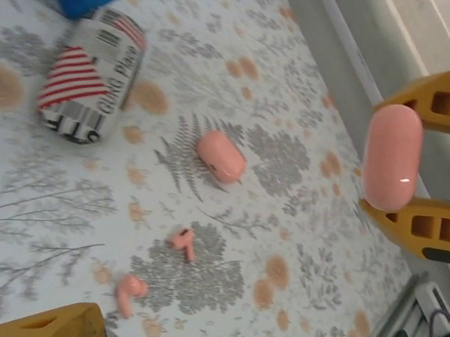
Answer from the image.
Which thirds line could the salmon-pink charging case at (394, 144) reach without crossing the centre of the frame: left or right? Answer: Right
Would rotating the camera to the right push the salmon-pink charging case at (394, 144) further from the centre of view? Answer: No
